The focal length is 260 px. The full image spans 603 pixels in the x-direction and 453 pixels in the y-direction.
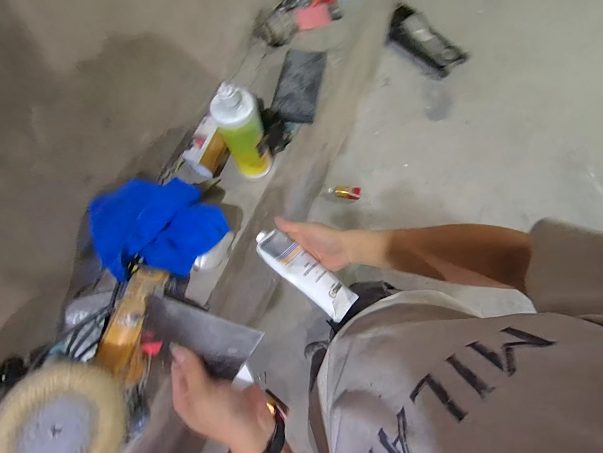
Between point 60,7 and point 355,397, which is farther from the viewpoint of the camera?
point 60,7

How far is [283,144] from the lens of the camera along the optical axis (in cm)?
68.0

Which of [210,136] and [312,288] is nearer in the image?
[312,288]

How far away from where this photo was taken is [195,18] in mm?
572

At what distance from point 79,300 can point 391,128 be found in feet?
5.800

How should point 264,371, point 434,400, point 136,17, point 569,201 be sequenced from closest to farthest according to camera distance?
1. point 434,400
2. point 136,17
3. point 264,371
4. point 569,201

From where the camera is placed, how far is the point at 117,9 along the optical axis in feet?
1.401

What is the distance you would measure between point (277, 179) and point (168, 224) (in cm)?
30.7

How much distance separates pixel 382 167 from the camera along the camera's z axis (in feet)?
5.488

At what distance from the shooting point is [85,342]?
0.502 metres

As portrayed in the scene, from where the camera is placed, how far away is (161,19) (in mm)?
501

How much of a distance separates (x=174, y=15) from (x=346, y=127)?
1.053 meters

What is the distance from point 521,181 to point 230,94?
1.628 meters

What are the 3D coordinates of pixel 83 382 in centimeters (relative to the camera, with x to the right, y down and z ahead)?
(-31.7, 22.7, 38.5)

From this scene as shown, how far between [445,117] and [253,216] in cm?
157.8

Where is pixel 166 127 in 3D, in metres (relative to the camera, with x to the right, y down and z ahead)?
(-0.306, -0.224, 0.599)

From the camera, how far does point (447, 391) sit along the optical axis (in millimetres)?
220

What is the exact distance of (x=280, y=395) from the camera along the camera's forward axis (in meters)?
1.210

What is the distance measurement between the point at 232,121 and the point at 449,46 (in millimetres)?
2034

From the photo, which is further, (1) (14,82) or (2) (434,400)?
(1) (14,82)

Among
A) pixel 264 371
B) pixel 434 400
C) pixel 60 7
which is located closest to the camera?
pixel 434 400

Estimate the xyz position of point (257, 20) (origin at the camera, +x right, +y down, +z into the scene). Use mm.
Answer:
(-132, -610, 782)

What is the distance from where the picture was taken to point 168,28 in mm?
521
